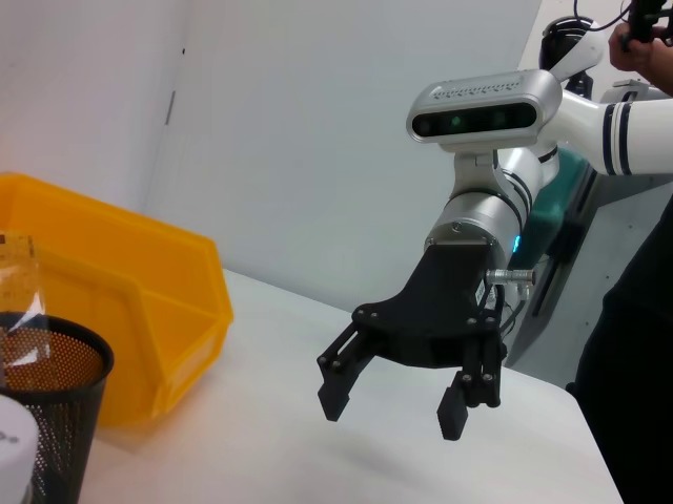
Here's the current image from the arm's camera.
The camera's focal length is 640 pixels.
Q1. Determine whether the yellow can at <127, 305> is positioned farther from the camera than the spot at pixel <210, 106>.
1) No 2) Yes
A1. 1)

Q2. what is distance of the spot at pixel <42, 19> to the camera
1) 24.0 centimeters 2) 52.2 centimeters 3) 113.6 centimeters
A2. 2)

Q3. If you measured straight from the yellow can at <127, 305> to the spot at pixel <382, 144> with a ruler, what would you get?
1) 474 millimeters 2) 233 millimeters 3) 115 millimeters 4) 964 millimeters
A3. 1)

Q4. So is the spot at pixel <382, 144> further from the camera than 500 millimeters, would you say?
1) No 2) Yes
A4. 2)

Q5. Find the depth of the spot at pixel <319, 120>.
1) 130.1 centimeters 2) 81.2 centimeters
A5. 2)

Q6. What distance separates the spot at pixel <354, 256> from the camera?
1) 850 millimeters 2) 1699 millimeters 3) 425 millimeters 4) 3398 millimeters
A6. 1)

